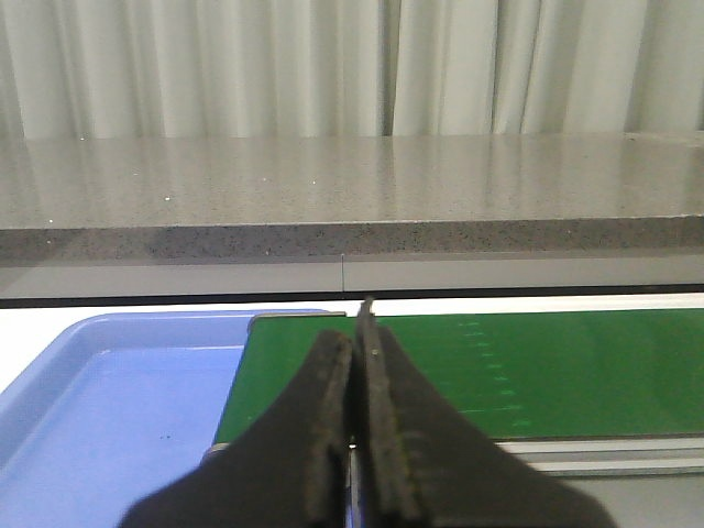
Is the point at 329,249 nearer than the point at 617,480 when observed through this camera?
No

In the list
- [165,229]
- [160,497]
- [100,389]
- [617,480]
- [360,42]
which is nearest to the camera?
[160,497]

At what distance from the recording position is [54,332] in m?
0.555

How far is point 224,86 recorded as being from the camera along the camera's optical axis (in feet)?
3.504

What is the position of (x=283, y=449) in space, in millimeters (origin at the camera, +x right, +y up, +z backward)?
(-9, -28, -72)

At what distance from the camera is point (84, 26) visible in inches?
39.84

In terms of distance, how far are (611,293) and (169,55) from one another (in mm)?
870

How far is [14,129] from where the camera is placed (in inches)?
43.16

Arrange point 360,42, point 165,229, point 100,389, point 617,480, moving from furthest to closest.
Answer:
point 360,42
point 165,229
point 100,389
point 617,480

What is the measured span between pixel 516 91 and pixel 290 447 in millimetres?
1108

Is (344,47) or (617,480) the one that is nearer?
(617,480)

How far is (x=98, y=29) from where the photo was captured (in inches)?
39.80

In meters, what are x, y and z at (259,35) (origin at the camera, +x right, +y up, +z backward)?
(-0.178, 0.386, -1.026)

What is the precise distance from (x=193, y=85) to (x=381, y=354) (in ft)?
3.486

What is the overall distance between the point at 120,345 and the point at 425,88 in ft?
2.579

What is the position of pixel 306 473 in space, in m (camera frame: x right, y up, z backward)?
(-0.006, -0.029, -0.066)

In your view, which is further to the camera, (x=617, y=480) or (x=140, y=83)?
(x=140, y=83)

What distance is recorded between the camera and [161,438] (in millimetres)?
401

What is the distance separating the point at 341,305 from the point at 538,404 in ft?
1.013

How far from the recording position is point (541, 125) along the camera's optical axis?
1.100 meters

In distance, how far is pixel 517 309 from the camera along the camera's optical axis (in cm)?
60.1

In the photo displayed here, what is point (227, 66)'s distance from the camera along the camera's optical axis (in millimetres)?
1049

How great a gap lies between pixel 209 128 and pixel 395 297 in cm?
66.8
